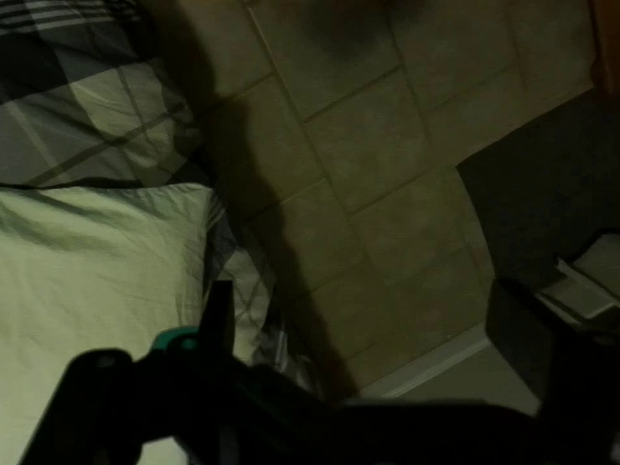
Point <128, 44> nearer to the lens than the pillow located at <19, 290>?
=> no
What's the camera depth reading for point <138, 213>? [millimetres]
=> 501
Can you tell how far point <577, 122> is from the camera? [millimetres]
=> 1416
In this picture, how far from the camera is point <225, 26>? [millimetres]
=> 1096
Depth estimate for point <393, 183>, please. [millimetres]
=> 1367
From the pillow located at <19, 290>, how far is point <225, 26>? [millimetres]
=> 844
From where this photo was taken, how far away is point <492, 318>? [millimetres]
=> 163
